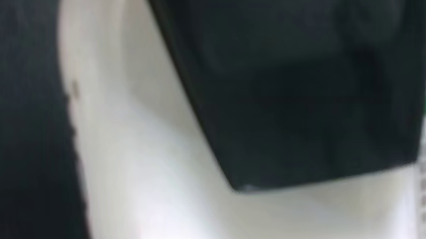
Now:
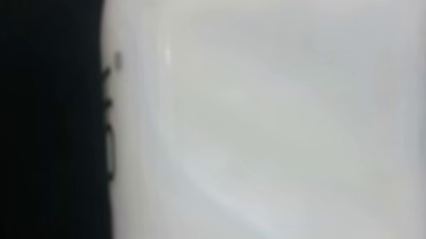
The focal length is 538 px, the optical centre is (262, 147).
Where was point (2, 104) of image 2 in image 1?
[4, 114]
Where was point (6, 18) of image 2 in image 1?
[10, 29]
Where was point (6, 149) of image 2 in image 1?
[7, 158]
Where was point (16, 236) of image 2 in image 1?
out of view
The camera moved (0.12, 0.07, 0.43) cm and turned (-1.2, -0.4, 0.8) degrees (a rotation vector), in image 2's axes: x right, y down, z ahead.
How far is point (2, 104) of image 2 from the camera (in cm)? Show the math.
In image 1: (4, 114)
Lens distortion: small
With the camera's turn undone = (4, 114) rotated by (1.2, 0.4, -0.8) degrees = (8, 106)
Disparity in x = 8 - 2 = 6 px, too small to triangulate
Depth ≈ 33.2 cm
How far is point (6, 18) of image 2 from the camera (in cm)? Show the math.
In image 1: (10, 29)
Lens distortion: small
With the camera's turn undone = (10, 29) rotated by (1.2, 0.4, -0.8) degrees = (12, 21)
Disparity in x = 12 - 6 = 6 px, too small to triangulate
Depth ≈ 34.4 cm
